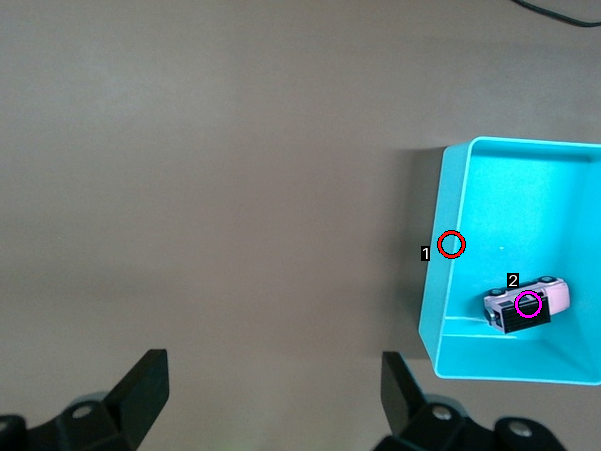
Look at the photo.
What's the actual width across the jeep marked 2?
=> 6.2 centimeters.
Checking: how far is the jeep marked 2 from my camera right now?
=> 52.2 centimeters.
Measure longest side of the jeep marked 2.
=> 13.1 centimeters.
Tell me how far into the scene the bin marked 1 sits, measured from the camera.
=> 44.5 centimeters.
